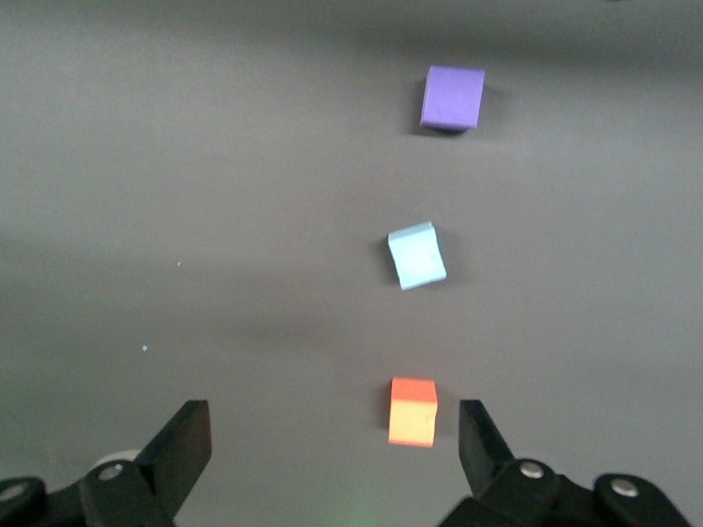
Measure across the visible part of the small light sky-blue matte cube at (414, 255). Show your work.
True span ≈ 5.6 cm
Edge pixels: (394, 262), (439, 249)
Span in pixels = √((439 - 394)² + (262 - 249)²) = 47 px
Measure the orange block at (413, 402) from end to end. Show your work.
True span ≈ 8.8 cm
Edge pixels: (410, 444), (415, 379)
Span in pixels = √((415 - 410)² + (444 - 379)²) = 65 px
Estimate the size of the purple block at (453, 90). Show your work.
True span ≈ 6.6 cm
Edge pixels: (448, 129), (456, 68)
Span in pixels = √((456 - 448)² + (129 - 68)²) = 62 px
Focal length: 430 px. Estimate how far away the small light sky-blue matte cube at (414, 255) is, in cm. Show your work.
Depth = focal length × true span / span in pixels = 430 × 5.6 / 47 = 51.2 cm
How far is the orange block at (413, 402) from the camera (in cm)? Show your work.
Depth = focal length × true span / span in pixels = 430 × 8.8 / 65 = 58.2 cm
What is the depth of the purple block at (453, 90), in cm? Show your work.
Depth = focal length × true span / span in pixels = 430 × 6.6 / 62 = 45.8 cm
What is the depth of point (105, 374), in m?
0.666
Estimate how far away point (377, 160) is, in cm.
55.4
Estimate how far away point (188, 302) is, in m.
0.625
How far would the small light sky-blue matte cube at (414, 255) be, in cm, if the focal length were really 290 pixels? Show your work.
Depth = focal length × true span / span in pixels = 290 × 5.6 / 47 = 34.6 cm
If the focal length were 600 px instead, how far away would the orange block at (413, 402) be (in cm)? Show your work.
Depth = focal length × true span / span in pixels = 600 × 8.8 / 65 = 81.2 cm
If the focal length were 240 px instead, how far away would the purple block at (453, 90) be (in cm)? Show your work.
Depth = focal length × true span / span in pixels = 240 × 6.6 / 62 = 25.5 cm
